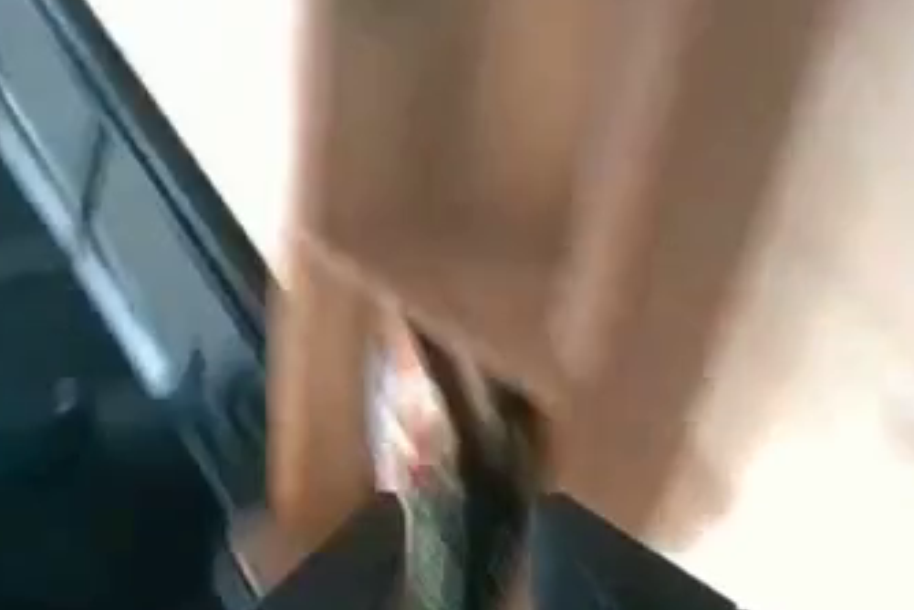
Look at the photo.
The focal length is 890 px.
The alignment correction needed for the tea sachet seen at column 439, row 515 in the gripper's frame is 0.2 cm to the left and 2.9 cm down.
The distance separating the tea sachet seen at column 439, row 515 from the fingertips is 6.6 cm.
